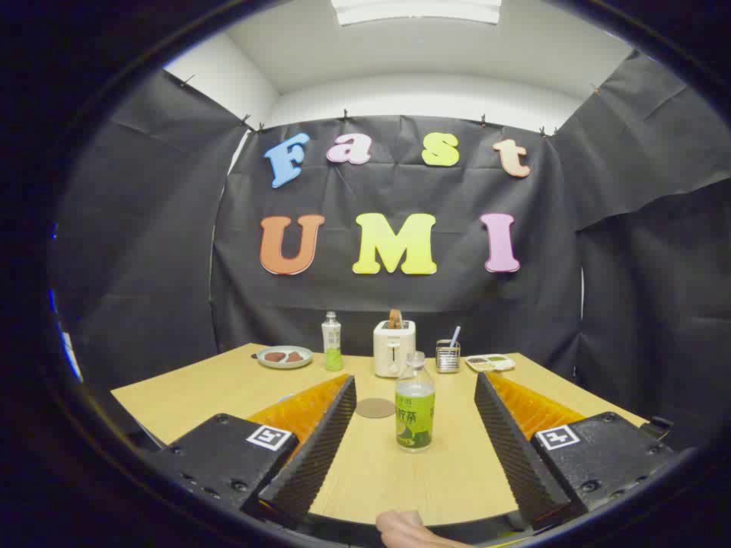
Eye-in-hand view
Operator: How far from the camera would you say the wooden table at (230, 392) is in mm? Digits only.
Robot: 465
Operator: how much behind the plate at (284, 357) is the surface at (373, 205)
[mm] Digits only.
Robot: 264
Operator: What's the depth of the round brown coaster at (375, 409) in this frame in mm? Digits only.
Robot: 455
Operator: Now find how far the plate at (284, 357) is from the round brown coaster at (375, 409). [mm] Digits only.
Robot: 450
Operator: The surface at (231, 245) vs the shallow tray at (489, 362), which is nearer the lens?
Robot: shallow tray at (489, 362)
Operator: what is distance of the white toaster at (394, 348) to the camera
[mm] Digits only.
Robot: 667
